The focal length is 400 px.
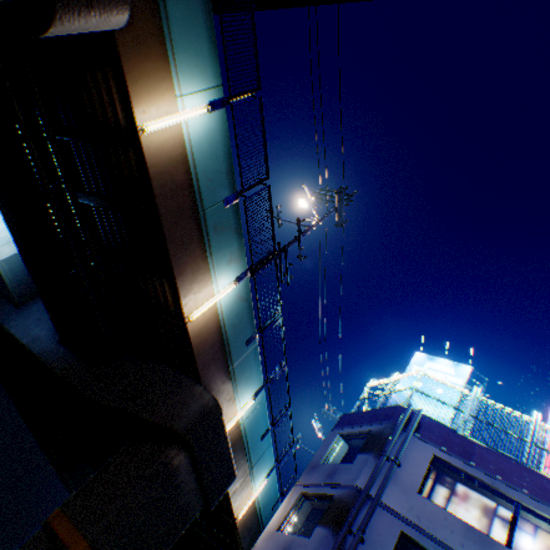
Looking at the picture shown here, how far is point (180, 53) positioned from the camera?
795 cm

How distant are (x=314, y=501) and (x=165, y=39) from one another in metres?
16.5

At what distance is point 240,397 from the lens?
557 inches

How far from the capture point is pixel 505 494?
14.2 m

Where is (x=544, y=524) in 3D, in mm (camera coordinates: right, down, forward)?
(8638, 7901, 13810)

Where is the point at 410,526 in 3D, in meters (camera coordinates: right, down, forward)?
(4.27, 7.84, 13.54)

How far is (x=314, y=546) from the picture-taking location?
44.2 feet

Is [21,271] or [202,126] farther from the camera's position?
[21,271]

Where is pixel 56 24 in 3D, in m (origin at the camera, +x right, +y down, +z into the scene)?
(-3.22, -3.70, 5.49)

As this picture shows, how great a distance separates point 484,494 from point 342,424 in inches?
240

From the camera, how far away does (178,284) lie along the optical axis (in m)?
10.2

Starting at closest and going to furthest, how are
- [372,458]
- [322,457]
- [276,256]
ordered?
1. [276,256]
2. [372,458]
3. [322,457]

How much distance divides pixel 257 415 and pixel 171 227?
9.08 meters

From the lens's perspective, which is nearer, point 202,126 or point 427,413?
point 202,126

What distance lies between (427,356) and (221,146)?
1632 centimetres

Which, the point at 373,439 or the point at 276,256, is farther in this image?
the point at 373,439

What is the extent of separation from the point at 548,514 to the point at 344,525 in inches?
253

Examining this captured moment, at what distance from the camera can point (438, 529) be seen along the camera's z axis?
1342 cm

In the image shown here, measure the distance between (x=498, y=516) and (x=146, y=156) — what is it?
616 inches

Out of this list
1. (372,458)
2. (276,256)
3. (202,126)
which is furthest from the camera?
(372,458)

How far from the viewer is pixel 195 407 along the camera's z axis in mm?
11553

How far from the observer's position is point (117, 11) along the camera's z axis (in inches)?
237

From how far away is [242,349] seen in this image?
1339cm
